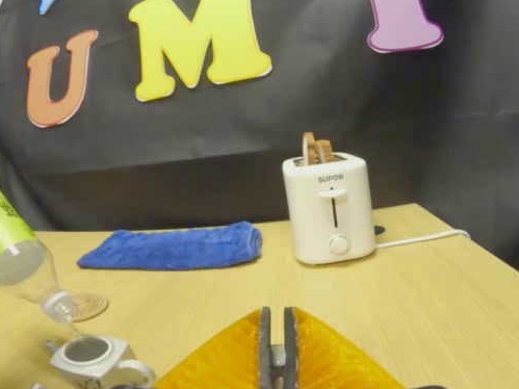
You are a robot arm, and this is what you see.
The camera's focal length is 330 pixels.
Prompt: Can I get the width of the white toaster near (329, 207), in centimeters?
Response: about 12.0 cm

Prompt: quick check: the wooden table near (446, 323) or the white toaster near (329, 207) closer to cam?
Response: the wooden table

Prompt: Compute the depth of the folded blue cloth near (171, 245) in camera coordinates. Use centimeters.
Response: about 58.0 cm

